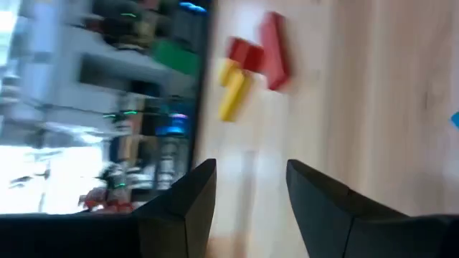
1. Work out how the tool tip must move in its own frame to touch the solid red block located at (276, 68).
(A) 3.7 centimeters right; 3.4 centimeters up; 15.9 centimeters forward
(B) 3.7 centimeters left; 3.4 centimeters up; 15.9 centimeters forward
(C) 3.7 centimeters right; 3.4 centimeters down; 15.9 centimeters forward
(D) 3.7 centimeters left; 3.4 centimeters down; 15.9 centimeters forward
(A) 3.7 centimeters right; 3.4 centimeters up; 15.9 centimeters forward
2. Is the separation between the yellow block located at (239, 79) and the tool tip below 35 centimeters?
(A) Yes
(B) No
(A) Yes
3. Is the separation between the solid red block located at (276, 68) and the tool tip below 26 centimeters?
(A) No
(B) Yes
(B) Yes
